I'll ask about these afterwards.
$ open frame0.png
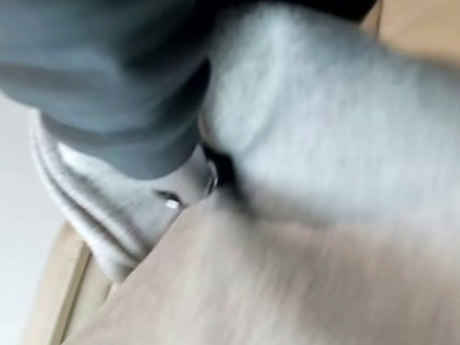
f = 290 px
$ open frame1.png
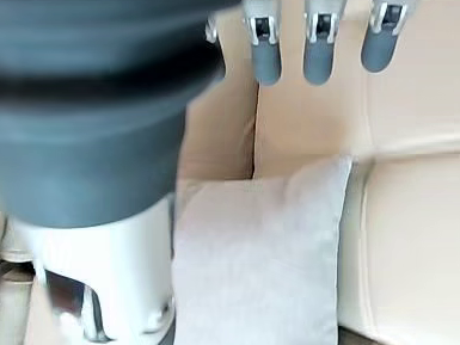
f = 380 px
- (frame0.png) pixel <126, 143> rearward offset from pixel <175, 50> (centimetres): 2.6
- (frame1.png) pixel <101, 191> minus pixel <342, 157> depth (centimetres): -38.5
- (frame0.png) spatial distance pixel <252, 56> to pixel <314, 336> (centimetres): 8.3
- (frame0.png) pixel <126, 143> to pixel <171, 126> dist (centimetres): 1.6
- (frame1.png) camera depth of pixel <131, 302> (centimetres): 7.8
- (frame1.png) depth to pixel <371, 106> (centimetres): 41.9
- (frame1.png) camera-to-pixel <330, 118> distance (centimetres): 47.1
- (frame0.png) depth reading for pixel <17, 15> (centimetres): 3.9
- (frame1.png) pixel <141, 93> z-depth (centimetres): 5.4
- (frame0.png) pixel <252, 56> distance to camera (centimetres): 8.1
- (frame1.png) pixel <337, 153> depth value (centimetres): 45.5
